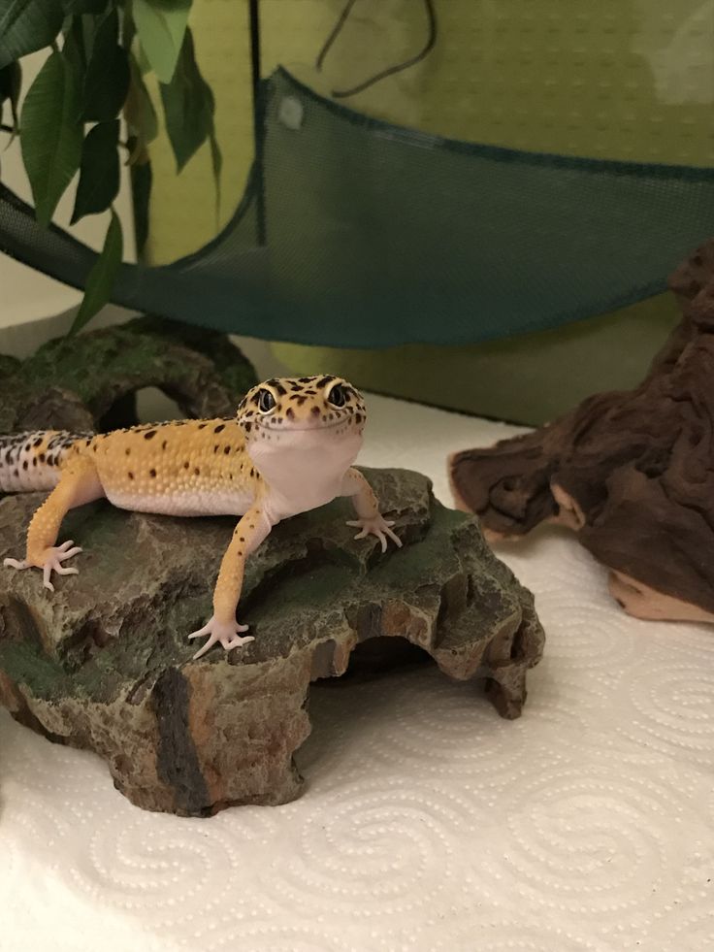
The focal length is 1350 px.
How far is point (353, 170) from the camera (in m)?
0.414
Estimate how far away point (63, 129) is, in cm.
35.7
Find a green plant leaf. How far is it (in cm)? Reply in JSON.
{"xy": [50, 134], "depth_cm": 35.6}
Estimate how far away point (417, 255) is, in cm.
42.3
